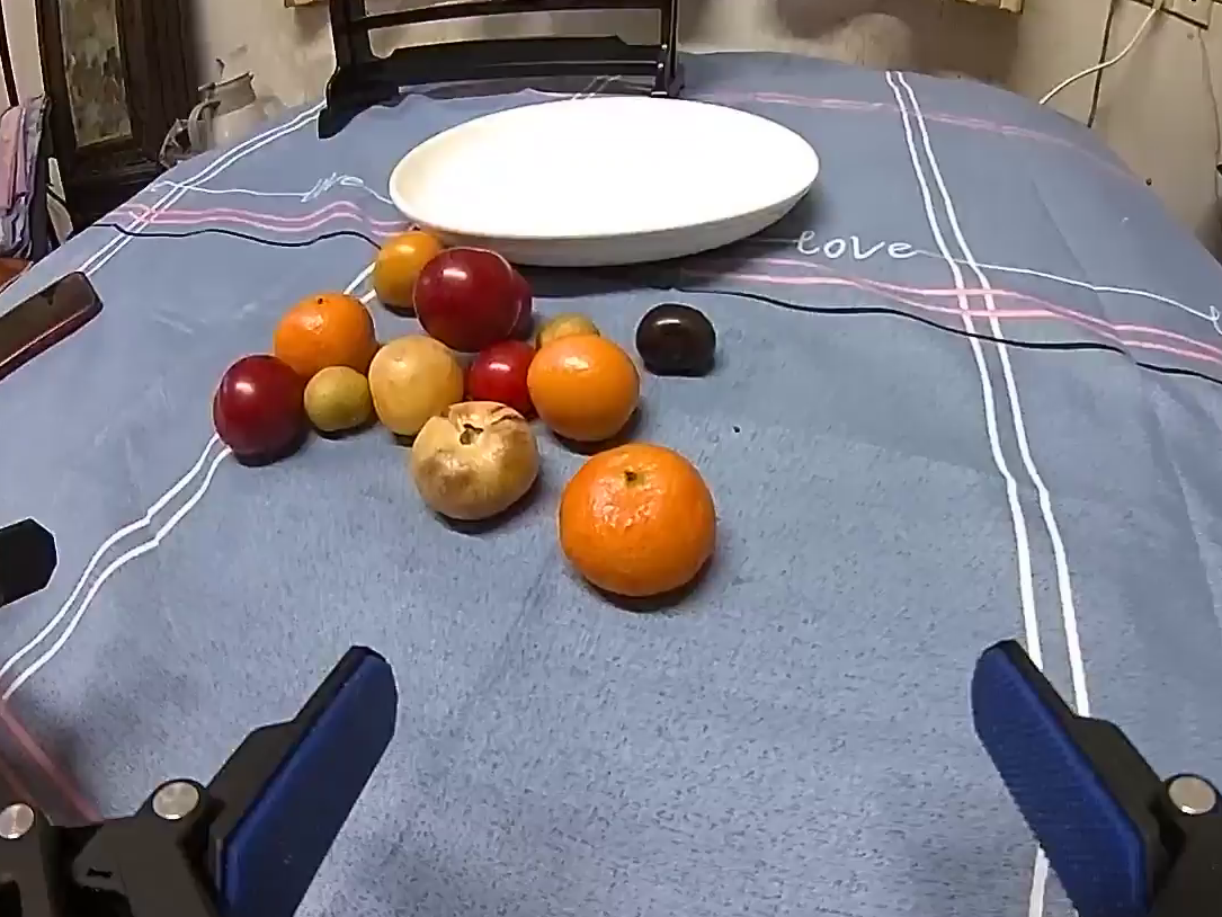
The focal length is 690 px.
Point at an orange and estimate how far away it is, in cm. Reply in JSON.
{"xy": [636, 517], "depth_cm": 18.2}
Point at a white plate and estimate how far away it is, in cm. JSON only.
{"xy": [573, 183], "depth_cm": 41.7}
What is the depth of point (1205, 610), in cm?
18.3
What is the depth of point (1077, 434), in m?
0.25
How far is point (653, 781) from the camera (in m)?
0.15
